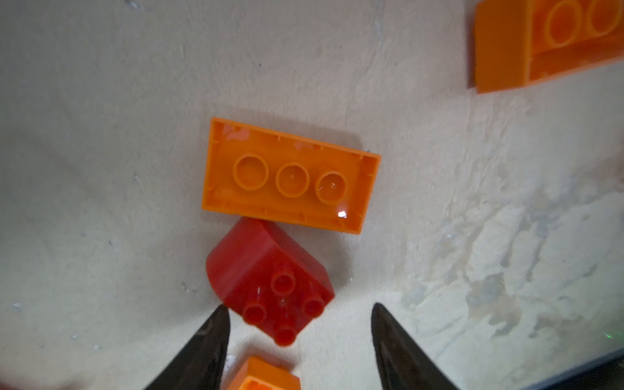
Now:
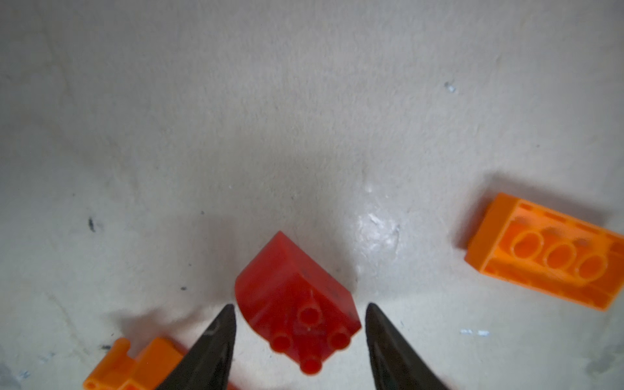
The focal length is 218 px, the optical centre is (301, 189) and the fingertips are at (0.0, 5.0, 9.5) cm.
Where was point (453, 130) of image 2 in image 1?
[155, 54]
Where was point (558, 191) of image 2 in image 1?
[301, 115]
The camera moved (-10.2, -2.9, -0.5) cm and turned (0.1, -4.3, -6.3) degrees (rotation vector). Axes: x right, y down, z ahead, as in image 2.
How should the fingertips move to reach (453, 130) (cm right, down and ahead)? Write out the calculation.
Same point in image 1: (155, 54)
Lens distortion: small
Without the rotation = (155, 54) rotated by (-0.1, 4.3, 6.3) degrees = (192, 47)
Disparity in x = 192 - 453 = -261 px
Pixels from centre = 192 - 301 = -109 px
Depth = (focal length * move right - pixels from centre * move ahead) / disparity = (218 * (-10.2) - (-109) * (-0.5)) / (-261) = (-2223.6 - 54.5) / (-261) = -2278.1 / (-261) = 8.7 cm
Right of the camera ~ 6.1 cm
Down from the camera ~ -2.2 cm
Offset = (right, down, depth) - fingertips = (6.1, -2.2, 8.7) - (0.0, 5.0, 9.5) = (6.1, -7.2, -0.8) cm
Between the fingers? no
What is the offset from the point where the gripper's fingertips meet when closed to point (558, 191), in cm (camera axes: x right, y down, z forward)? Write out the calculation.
Same point in image 1: (301, 115)
Lens distortion: small
Without the rotation = (301, 115) rotated by (-0.1, 4.3, 6.3) degrees = (325, 116)
Disparity in x = 325 - 558 = -233 px
Pixels from centre = 325 - 301 = 24 px
Depth = (focal length * move right - pixels from centre * move ahead) / disparity = (218 * (-10.2) - 24 * (-0.5)) / (-233) = (-2223.6 - (-12)) / (-233) = -2211.6 / (-233) = 9.5 cm
Right of the camera = (x - centre x) * depth / focal length = (558 - 301) * 9.5 / 218 = 11.2 cm
Down from the camera = (y - centre y) * depth / focal length = (191 - 189) * 9.5 / 218 = 0.1 cm
Offset = (right, down, depth) - fingertips = (11.2, 0.1, 9.5) - (0.0, 5.0, 9.5) = (11.2, -4.9, 0.0) cm
Between the fingers? no
